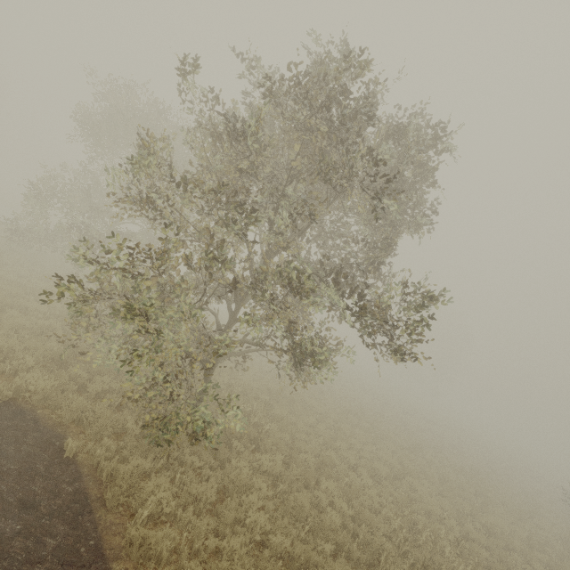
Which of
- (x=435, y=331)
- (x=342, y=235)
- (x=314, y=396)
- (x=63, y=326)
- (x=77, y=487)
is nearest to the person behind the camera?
(x=77, y=487)

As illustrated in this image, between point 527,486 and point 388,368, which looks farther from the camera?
point 388,368

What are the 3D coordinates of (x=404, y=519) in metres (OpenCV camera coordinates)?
(3.79, 7.43, 9.02)

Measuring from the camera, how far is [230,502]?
248 inches

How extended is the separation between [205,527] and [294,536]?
2368 mm

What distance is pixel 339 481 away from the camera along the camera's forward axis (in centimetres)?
951

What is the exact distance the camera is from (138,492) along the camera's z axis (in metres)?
5.35

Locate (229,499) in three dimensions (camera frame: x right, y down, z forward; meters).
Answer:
(-1.25, 4.82, 6.41)

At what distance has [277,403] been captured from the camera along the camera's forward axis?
1440cm

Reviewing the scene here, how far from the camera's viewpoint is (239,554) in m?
5.25

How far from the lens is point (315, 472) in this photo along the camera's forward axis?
9.60 m

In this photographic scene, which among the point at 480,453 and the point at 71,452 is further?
the point at 480,453

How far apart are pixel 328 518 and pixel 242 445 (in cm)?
293

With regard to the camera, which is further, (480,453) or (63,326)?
(480,453)

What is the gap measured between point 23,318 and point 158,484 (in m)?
7.66

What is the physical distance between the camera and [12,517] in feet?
14.7

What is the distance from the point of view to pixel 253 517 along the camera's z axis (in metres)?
6.04

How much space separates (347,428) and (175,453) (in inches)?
424

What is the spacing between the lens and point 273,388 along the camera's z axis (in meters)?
15.4

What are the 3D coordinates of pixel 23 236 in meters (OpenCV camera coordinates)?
(-14.65, -2.72, 15.97)

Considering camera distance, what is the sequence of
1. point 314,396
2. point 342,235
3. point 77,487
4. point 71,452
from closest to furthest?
1. point 77,487
2. point 71,452
3. point 342,235
4. point 314,396
